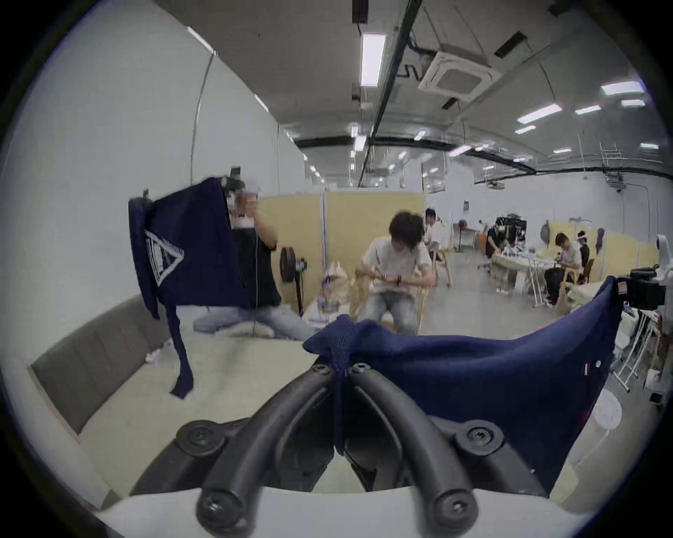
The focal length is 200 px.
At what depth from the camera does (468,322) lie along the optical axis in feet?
6.47

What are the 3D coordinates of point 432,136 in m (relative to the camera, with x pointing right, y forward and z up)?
(3.447, 5.608, 4.836)

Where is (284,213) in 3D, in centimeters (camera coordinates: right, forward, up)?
(-52.0, 189.5, 56.2)

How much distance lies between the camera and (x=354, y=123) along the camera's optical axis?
5516mm

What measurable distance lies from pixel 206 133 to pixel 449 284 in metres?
4.00

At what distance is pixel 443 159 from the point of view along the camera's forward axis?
6045 millimetres

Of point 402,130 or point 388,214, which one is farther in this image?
point 402,130

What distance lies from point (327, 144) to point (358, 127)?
1.24 metres

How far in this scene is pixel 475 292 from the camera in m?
2.81

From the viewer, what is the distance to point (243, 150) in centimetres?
205.2

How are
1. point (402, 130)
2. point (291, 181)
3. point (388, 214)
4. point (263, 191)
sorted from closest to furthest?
point (388, 214) → point (263, 191) → point (291, 181) → point (402, 130)

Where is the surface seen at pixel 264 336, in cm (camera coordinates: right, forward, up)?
(-46.0, 117.4, -42.6)

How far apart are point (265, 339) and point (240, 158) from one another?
7.046 ft

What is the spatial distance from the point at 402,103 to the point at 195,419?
818.9cm

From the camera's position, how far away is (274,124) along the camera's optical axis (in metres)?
2.97

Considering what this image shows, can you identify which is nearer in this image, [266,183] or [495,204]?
[266,183]

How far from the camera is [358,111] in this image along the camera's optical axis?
5.45m

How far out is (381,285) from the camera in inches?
60.96

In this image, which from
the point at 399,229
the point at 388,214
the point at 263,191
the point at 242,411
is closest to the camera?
the point at 242,411

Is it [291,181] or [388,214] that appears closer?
[388,214]

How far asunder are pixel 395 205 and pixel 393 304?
96.1 cm

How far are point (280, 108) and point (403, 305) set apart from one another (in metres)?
7.25

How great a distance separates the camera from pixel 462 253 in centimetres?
594.1
